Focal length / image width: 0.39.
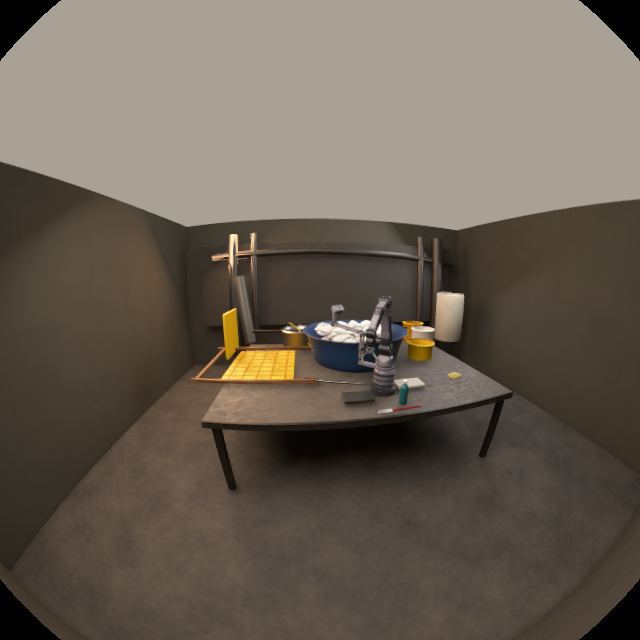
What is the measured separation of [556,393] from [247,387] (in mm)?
3608

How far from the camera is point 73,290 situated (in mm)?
1423

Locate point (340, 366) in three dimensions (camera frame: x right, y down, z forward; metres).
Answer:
(0.186, 0.423, 2.226)

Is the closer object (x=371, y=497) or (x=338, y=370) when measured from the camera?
(x=371, y=497)

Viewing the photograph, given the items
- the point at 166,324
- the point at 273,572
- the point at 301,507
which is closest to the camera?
the point at 273,572

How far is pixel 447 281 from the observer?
4163 millimetres

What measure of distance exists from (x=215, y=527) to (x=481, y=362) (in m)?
4.435

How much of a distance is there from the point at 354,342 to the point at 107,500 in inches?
103.66

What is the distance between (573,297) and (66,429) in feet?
17.448

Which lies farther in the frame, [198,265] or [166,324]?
[198,265]

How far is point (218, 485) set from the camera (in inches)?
62.50

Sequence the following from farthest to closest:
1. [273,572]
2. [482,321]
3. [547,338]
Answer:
1. [482,321]
2. [547,338]
3. [273,572]

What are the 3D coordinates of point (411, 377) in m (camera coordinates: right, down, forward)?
(0.816, 0.513, 2.071)

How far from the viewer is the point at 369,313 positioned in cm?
414.8

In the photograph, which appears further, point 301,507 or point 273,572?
point 301,507

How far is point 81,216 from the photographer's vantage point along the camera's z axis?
1392 mm

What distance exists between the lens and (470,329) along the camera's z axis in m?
4.062

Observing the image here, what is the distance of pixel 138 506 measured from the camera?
114.7 centimetres

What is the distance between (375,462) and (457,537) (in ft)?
3.362

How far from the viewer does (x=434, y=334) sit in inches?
148.49

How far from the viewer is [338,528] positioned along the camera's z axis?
1250 millimetres

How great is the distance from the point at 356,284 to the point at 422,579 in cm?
387.8

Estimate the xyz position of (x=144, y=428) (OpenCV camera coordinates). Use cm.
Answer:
(-202.0, 124.9, 216.6)
